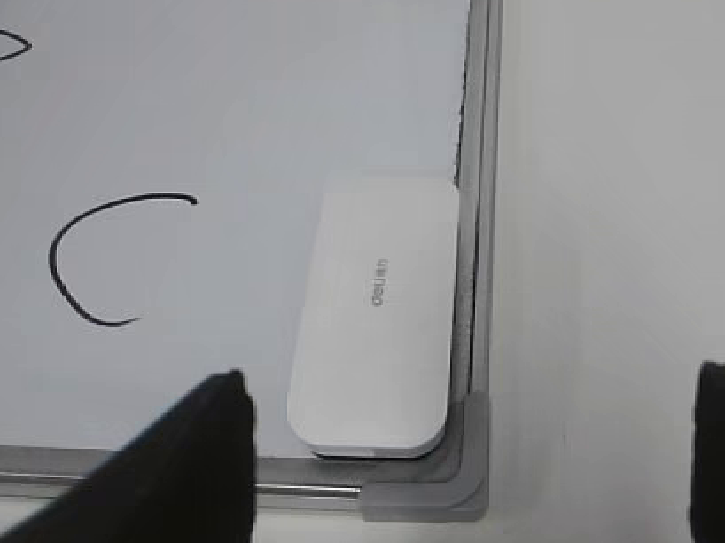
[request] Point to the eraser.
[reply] (376, 314)
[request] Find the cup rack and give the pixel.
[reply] Can't see any cup rack.
